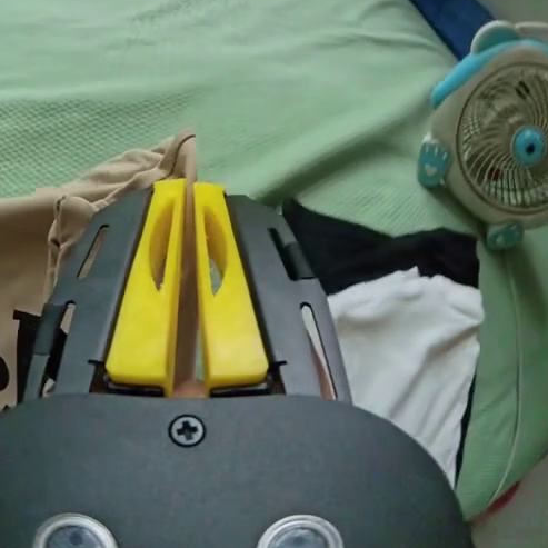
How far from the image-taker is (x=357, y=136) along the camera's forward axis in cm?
38.3

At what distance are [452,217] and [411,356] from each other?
0.269 meters

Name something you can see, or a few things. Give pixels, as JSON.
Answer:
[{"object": "small fan", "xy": [519, 138]}]

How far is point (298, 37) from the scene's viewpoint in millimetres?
467

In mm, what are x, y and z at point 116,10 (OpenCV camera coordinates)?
(-240, -420, 332)

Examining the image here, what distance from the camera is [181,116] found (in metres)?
0.315

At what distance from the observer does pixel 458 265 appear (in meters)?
0.359

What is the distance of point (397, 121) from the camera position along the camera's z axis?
0.440 m

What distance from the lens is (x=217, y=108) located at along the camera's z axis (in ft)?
1.104

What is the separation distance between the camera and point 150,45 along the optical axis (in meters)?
0.331

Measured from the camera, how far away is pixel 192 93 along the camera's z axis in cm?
32.8

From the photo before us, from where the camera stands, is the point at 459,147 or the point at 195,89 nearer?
the point at 195,89

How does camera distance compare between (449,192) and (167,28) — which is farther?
(449,192)

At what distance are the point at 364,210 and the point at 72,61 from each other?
423 mm

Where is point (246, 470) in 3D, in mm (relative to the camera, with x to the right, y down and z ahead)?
(-3, 35, 51)

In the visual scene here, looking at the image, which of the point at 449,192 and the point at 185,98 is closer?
the point at 185,98

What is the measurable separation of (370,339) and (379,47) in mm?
632

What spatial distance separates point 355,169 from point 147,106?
272mm
